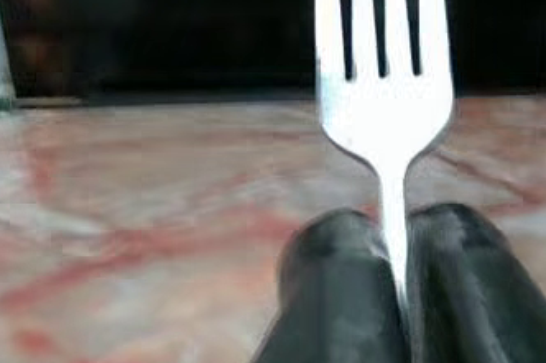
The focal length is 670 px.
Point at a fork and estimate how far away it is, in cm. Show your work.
Pixel: (385, 120)
Edges: (320, 104), (452, 93)
Span in pixels = √((452 − 320)² + (104 − 93)²) = 132 px
Physical span ≈ 2.3 cm
Distance = focal length × physical span / span in pixels = 670 × 2.3 / 132 = 11.7 cm
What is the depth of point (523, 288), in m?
0.077
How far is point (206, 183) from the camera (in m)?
0.589
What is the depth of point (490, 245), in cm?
8.4
